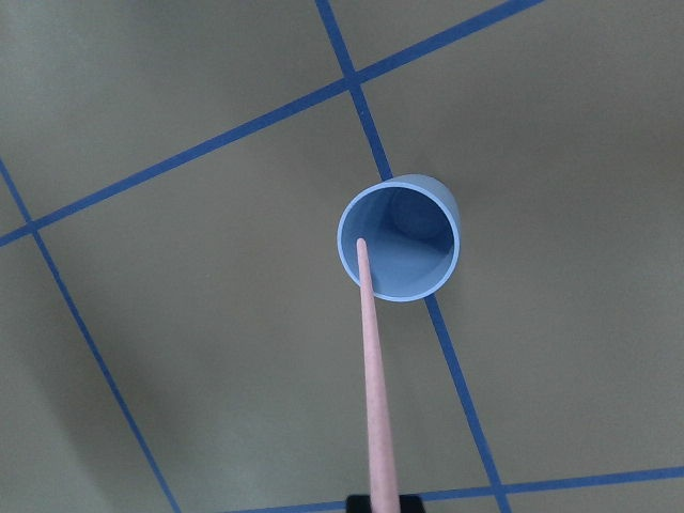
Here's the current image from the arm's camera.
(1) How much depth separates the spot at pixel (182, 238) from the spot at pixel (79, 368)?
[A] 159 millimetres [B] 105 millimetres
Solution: B
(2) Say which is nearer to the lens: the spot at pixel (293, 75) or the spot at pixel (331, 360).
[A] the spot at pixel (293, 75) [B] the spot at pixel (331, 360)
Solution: A
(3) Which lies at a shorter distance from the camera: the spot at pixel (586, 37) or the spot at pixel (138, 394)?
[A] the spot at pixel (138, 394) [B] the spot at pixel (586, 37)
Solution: B
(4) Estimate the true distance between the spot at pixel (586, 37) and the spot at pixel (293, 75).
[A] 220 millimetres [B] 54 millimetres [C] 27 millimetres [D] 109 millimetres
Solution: A
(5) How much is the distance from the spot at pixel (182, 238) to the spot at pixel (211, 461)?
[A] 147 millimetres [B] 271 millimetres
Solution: B
